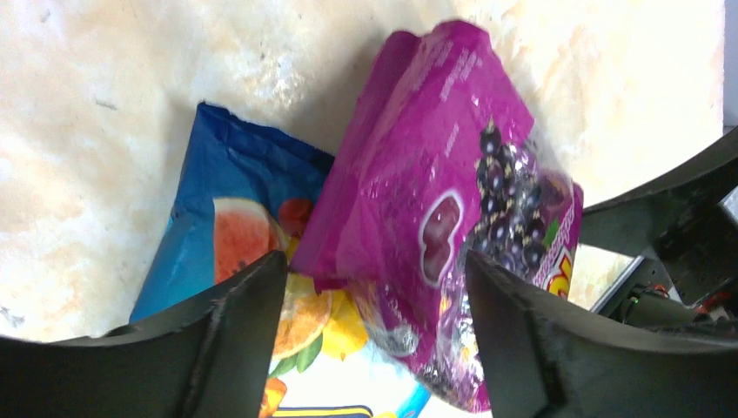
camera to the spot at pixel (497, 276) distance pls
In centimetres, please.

about 11.2 cm

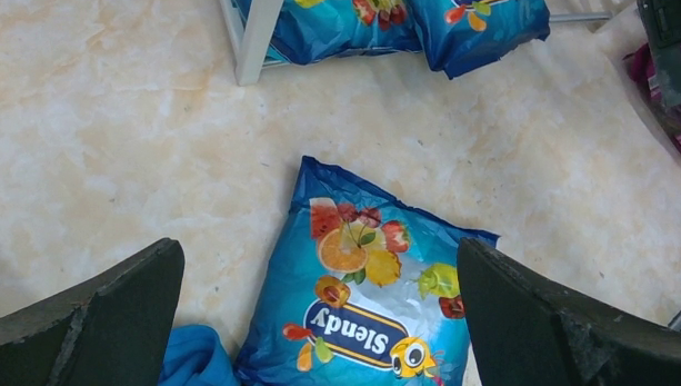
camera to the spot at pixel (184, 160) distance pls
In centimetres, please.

about 40.2 cm

